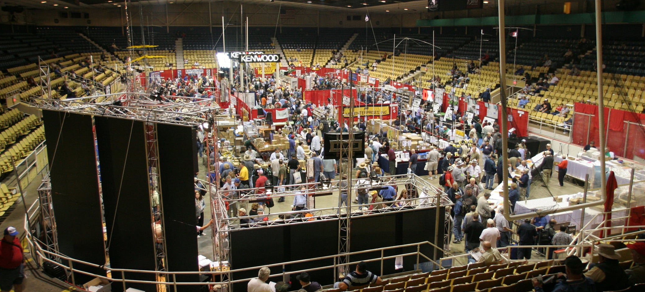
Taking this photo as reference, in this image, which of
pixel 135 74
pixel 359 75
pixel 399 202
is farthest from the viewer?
pixel 359 75

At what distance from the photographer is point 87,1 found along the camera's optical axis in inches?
1196

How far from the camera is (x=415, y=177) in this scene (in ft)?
37.3

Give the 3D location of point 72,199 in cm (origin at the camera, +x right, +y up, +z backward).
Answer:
(-460, -99, -855)

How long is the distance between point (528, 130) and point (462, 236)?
419 inches

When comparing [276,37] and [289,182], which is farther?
[276,37]

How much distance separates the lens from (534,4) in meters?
27.3

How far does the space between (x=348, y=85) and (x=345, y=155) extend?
1344 centimetres

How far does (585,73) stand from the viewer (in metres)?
22.6

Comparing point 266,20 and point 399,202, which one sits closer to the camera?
point 399,202

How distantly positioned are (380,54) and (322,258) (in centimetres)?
3657

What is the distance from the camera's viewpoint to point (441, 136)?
757 inches

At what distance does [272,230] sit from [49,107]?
4637mm

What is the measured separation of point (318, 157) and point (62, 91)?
12.6 m

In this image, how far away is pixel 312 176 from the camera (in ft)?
46.5

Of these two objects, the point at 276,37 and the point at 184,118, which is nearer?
the point at 184,118

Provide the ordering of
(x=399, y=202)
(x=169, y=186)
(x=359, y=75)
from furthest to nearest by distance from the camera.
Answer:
(x=359, y=75) → (x=399, y=202) → (x=169, y=186)

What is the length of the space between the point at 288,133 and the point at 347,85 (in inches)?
254

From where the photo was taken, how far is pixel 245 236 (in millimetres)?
8650

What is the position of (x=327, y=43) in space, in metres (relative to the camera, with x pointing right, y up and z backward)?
(0.55, 10.46, -47.53)

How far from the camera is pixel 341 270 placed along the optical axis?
922 centimetres

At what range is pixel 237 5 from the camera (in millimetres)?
43614

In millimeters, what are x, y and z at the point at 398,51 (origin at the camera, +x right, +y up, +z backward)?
(6543, 8085, -39993)
